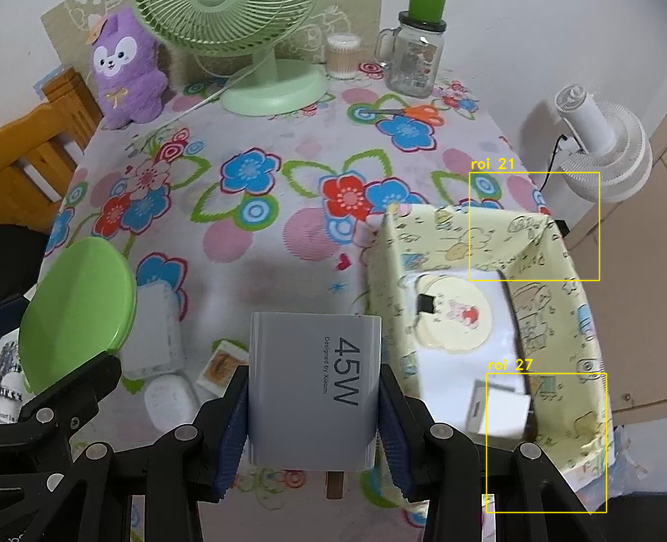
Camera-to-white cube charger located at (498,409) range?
20.5 centimeters.
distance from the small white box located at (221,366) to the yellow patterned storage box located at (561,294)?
28.2 centimeters.
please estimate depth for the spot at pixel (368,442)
9.3 centimeters.
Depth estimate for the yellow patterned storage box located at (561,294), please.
19.6 centimeters.
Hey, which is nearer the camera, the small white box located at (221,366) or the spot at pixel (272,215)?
The small white box located at (221,366).
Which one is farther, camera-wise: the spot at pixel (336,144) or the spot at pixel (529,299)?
The spot at pixel (336,144).
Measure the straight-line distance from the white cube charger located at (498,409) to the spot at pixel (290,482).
18.1 centimeters.
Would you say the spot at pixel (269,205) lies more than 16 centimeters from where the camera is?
Yes.
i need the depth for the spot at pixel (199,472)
5.8 centimeters.
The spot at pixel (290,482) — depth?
20.7 centimeters.
